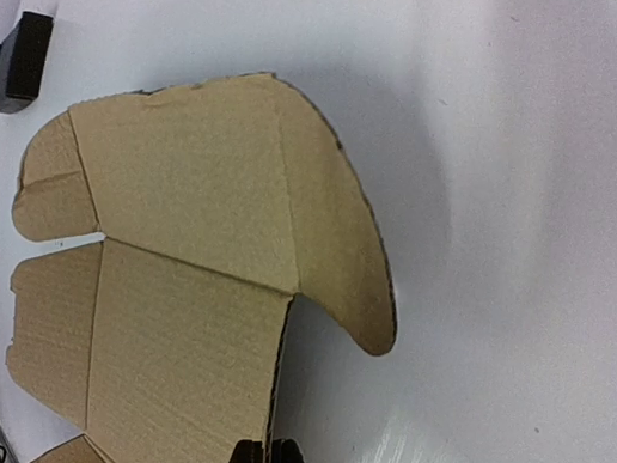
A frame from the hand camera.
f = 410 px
The 3D distance between the spot at pixel (173, 268) and the spot at pixel (511, 314) comes to 4 in.
The spot at pixel (519, 308) sits 4 in from the camera.
The real-world distance between the spot at pixel (97, 286) and the spot at pixel (420, 415) is approximately 5 in.
From the lens, the spot at pixel (97, 286) is about 6 in away.
The depth at the spot at pixel (173, 268) is 6 in.
The distance from the camera to the spot at pixel (420, 415) is 4 in.
Of the spot at pixel (205, 294) and the spot at pixel (511, 314), the one farther from the camera is the spot at pixel (205, 294).
